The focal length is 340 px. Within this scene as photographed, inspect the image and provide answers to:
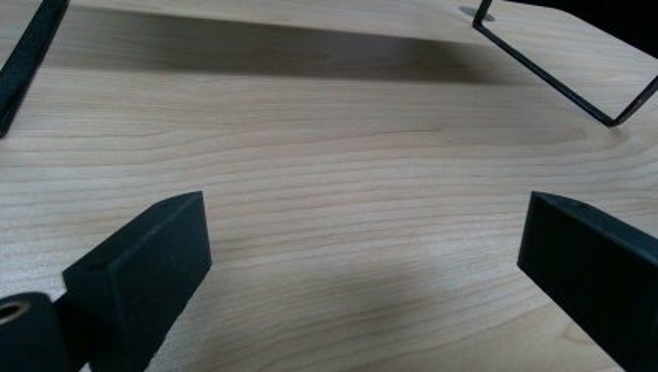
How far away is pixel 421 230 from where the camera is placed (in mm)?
198

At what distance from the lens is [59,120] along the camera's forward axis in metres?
0.201

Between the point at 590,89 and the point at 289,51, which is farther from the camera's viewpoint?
the point at 590,89

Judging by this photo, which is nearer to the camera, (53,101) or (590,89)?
(53,101)

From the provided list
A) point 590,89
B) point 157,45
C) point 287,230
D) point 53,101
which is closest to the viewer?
point 287,230

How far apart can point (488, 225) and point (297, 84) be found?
0.185 meters

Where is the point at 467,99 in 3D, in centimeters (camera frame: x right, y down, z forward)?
(13.7, -8.6, 33.3)

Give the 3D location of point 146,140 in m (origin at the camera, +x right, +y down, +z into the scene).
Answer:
(-0.111, -0.028, 0.205)

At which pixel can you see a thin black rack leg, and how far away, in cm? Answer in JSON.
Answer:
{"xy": [556, 82], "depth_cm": 41.2}

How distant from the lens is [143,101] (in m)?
0.230

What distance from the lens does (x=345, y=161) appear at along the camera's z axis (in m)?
0.228

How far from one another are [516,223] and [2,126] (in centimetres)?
31.1

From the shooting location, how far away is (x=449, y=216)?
211mm

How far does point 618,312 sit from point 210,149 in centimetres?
20.1

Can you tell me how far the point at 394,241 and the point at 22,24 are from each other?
0.332 metres

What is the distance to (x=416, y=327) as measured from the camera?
0.508 ft

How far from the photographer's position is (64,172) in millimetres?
175

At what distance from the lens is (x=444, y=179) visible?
0.778 ft
